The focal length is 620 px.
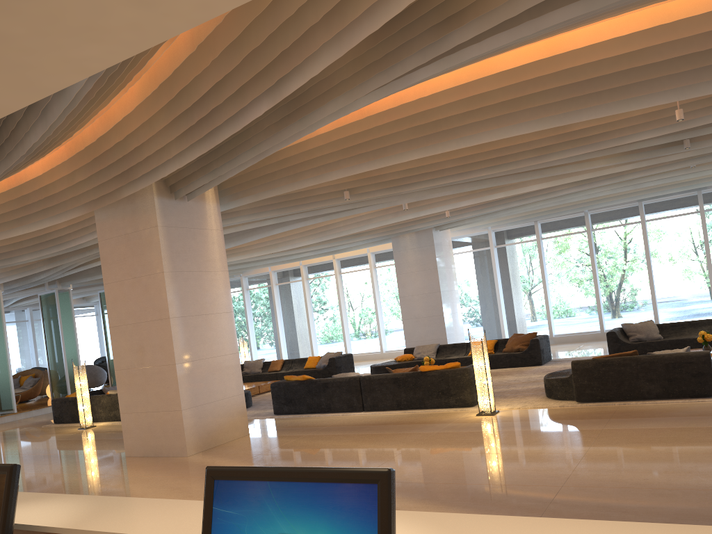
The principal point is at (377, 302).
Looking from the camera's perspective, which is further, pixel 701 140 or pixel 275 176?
pixel 701 140

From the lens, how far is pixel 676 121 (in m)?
8.33

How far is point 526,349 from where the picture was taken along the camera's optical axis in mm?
12918

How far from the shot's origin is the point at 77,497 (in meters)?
2.38

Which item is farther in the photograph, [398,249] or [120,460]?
[398,249]

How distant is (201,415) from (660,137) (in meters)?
7.75

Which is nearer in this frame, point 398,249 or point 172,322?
point 172,322

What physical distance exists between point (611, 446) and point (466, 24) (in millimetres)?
4066

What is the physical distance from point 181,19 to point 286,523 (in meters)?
1.55

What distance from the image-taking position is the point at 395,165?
32.0ft

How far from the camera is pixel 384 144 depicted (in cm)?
786

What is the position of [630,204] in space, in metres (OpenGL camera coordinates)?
(6.66, 2.60, -16.25)

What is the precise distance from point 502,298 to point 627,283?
3475 mm

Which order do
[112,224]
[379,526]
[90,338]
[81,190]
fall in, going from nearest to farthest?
[379,526]
[81,190]
[112,224]
[90,338]

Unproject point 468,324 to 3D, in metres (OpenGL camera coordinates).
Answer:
(2.80, -0.66, -18.81)

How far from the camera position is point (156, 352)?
8.43 metres

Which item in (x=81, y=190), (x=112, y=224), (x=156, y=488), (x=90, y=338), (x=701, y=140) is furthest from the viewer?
(x=90, y=338)

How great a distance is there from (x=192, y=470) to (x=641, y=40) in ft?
22.3

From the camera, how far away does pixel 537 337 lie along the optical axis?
13.0 m

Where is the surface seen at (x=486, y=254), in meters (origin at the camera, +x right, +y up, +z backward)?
(3.26, 1.45, -18.42)

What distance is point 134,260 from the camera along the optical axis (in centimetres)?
855

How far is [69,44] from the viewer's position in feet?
6.57

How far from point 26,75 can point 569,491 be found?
14.6 feet
